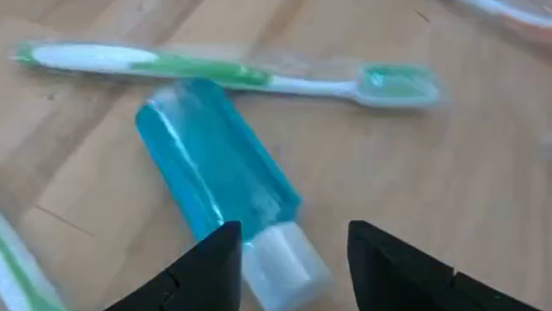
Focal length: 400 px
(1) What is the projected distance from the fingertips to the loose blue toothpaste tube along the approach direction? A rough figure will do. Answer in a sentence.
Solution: Moving straight along its axis, the tool tip reaches the level of the loose blue toothpaste tube after 0.02 m.
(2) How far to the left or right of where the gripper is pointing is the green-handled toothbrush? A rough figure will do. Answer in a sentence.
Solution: The side-to-side move that centers the gripper on the green-handled toothbrush is 0.02 m to the left.
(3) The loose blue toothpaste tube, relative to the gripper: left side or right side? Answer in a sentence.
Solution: Relative to the end effector, the loose blue toothpaste tube falls on the left.
